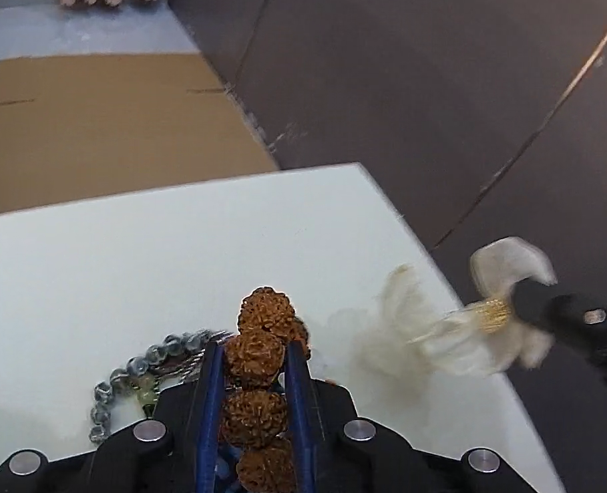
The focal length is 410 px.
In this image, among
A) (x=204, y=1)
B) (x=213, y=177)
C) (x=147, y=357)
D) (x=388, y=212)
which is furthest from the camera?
(x=204, y=1)

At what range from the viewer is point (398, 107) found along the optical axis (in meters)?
0.724

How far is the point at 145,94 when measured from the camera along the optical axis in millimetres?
1016

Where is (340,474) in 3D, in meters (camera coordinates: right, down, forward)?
(0.009, 0.045, 0.073)

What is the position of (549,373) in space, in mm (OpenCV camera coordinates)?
(406, 201, 560)

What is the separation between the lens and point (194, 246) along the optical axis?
227 millimetres

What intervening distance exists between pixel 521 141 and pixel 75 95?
1.021 m

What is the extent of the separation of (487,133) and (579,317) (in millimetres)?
542

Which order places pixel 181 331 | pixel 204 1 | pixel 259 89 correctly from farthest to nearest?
1. pixel 204 1
2. pixel 259 89
3. pixel 181 331

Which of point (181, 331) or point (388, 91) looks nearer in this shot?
point (181, 331)

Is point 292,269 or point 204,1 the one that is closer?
point 292,269

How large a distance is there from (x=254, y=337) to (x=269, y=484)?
0.159 feet

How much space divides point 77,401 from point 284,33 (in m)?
0.979

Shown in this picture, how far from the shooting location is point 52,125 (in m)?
0.813

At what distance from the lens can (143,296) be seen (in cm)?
19.6

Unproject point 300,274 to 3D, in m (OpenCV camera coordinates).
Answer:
(-0.002, 0.017, 0.247)

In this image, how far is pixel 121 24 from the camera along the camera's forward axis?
1.224m

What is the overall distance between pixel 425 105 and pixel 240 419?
0.681 meters

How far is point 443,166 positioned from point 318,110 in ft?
1.119

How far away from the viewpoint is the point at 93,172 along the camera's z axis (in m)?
0.785

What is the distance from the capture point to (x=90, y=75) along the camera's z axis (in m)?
0.983

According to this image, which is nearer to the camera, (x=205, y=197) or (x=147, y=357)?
(x=147, y=357)

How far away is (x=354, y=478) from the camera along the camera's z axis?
7.2 centimetres
